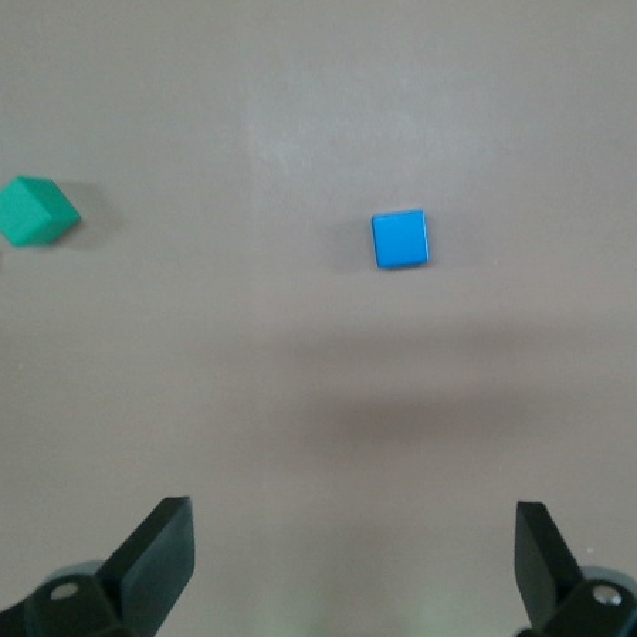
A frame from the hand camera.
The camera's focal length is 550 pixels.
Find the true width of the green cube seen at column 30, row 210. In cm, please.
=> 6.7 cm
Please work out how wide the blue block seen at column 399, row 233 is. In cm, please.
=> 4.8 cm
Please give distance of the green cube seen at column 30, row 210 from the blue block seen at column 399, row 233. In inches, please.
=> 13.6 in
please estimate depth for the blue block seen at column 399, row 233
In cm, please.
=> 51.6 cm
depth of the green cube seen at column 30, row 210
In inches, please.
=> 20.0 in
